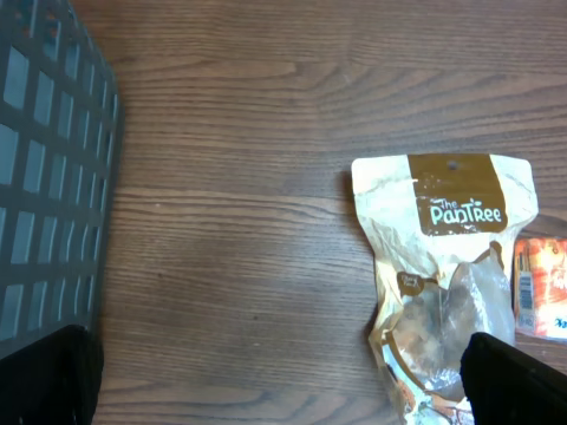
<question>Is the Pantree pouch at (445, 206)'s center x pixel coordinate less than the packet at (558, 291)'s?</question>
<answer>yes</answer>
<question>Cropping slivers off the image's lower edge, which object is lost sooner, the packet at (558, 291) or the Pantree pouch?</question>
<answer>the packet</answer>
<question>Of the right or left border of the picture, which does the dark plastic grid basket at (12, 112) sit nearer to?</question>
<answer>left</answer>
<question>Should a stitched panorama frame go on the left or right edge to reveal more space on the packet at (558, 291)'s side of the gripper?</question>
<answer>right</answer>
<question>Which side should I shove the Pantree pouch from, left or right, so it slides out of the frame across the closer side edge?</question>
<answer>left</answer>
